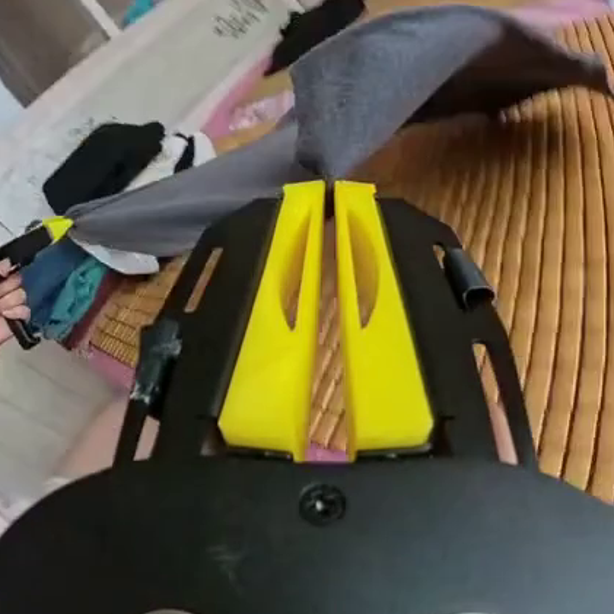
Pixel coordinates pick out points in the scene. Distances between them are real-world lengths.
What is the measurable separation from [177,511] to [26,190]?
1.491m

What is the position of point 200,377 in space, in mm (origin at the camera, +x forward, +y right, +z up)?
(73, -19, -13)

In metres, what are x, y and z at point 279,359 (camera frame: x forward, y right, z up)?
(0.076, -0.005, -0.010)

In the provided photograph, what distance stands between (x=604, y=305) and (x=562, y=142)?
0.884 feet

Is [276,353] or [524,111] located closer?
[276,353]

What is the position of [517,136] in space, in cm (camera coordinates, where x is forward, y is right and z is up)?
(53.0, 32.3, 24.3)

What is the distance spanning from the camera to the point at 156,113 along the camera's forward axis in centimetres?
139.1

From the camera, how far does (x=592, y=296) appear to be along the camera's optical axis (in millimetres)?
357

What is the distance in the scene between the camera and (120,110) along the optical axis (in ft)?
4.266

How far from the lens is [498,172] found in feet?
1.705

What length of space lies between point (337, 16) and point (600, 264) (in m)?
1.566

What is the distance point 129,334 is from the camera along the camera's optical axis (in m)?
0.892

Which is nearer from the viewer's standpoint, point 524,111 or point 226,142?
point 524,111

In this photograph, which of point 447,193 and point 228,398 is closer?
point 228,398

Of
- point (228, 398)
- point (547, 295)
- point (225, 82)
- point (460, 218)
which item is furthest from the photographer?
point (225, 82)

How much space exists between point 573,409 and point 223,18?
1.932 metres

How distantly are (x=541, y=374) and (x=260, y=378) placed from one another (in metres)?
0.369

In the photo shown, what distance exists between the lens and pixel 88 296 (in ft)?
3.070

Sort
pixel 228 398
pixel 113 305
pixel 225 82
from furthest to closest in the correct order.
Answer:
pixel 225 82 > pixel 113 305 > pixel 228 398

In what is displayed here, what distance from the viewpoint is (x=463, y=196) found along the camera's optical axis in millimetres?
538

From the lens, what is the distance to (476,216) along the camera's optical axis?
508 millimetres

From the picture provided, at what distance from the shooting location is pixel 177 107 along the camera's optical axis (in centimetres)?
143.9

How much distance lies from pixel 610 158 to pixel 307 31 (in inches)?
57.97
